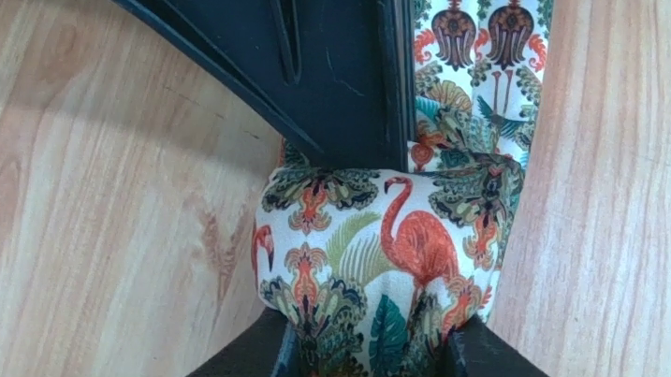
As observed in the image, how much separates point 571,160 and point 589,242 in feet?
0.075

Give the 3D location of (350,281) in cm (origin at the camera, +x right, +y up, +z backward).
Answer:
(0.3, -1.8, -11.4)

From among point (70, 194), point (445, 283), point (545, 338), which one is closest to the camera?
point (445, 283)

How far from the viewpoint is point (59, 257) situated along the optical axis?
0.163 m

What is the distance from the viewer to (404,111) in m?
0.121

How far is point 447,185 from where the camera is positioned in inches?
4.69

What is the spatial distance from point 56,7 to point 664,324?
190mm

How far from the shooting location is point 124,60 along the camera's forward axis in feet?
0.587

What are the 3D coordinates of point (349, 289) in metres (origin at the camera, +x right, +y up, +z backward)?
(0.003, -0.019, -0.114)

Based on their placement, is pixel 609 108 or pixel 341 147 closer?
pixel 341 147

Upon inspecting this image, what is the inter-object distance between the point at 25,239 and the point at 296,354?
104mm

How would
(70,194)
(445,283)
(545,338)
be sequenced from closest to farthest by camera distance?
1. (445,283)
2. (545,338)
3. (70,194)

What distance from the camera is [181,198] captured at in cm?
16.5

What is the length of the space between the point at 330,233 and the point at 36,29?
122 mm

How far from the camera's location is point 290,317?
0.379 ft

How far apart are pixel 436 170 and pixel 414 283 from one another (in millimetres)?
26

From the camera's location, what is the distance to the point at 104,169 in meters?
0.169

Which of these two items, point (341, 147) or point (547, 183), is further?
point (547, 183)

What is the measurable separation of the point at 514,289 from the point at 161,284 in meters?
0.091

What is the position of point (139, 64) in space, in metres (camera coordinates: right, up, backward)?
(-0.055, 0.035, -0.178)

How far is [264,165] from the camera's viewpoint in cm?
16.7

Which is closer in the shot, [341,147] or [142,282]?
[341,147]

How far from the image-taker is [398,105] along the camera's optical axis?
0.118 meters
